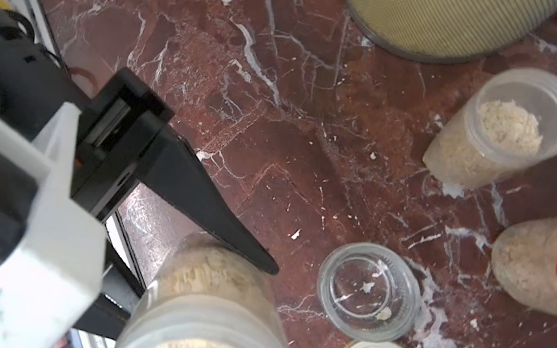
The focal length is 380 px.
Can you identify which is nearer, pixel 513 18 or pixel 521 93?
pixel 521 93

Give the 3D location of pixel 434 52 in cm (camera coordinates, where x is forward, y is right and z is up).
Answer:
(43.1, 15.1, 11.6)

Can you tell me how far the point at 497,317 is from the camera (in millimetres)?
410

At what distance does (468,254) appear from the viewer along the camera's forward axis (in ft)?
1.38

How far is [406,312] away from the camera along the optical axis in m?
0.36

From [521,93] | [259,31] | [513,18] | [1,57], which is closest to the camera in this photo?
[1,57]

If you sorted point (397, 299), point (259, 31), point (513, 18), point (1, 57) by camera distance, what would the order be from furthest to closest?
1. point (259, 31)
2. point (397, 299)
3. point (513, 18)
4. point (1, 57)

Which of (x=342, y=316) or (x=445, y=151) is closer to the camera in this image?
(x=445, y=151)

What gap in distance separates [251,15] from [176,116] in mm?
150

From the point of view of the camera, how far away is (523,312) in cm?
41.0

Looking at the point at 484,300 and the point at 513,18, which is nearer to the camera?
the point at 513,18

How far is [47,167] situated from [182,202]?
0.06 m

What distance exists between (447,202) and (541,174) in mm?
85

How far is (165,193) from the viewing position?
14.6 centimetres

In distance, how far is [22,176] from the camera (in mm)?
80

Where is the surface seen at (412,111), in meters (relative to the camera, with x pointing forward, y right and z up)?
(0.446, 0.136, 0.063)

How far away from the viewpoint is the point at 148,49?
0.48 meters

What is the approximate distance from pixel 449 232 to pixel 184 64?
1.123 feet

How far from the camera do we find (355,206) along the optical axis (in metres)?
0.43

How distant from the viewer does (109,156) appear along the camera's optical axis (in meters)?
0.14

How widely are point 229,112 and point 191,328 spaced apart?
1.289ft

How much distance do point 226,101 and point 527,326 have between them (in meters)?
0.36

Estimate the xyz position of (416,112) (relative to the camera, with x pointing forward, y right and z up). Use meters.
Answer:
(0.446, 0.139, 0.061)
